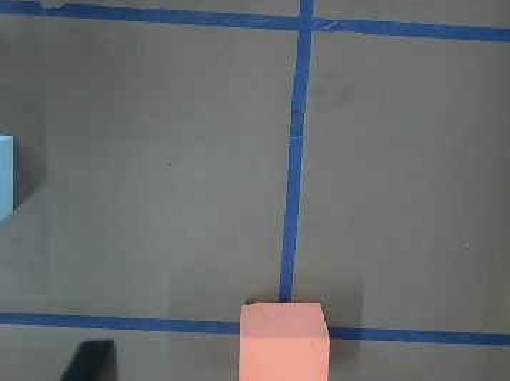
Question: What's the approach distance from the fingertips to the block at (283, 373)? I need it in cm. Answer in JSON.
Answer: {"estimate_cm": 28.8}

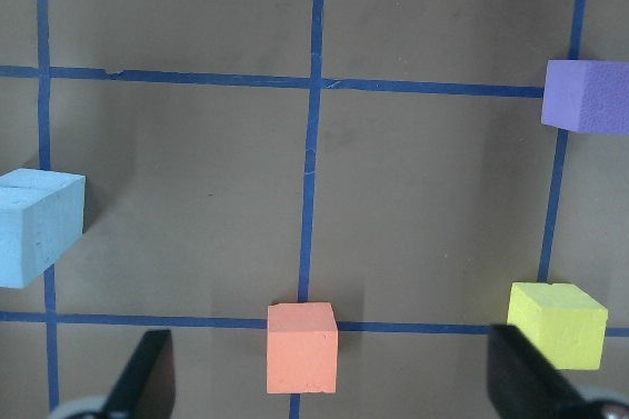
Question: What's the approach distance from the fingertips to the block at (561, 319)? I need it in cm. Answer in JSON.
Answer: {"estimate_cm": 28.7}

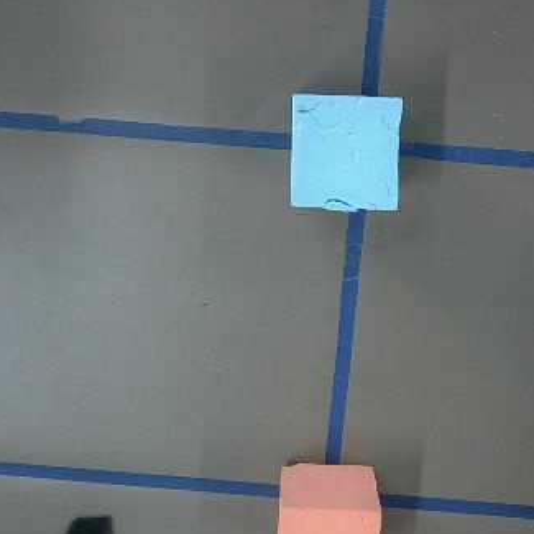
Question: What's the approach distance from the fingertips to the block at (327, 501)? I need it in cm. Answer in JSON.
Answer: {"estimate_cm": 30.1}

